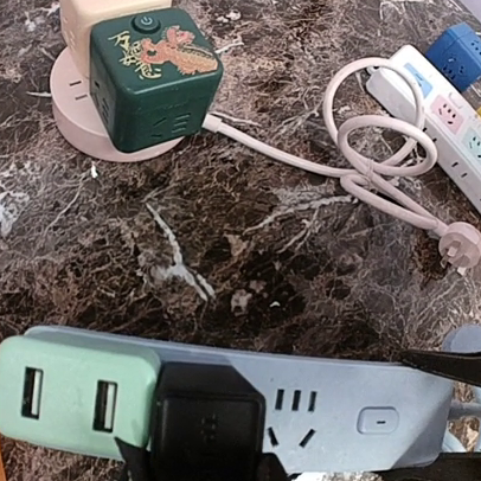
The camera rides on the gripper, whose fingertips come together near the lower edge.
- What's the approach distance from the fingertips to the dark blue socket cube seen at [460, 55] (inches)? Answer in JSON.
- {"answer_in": 12.4}
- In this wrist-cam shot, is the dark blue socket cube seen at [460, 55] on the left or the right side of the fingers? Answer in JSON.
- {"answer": "right"}
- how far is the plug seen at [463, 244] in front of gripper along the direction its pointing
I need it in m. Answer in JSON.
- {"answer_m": 0.188}
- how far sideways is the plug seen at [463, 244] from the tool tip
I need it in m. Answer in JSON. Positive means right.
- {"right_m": 0.195}
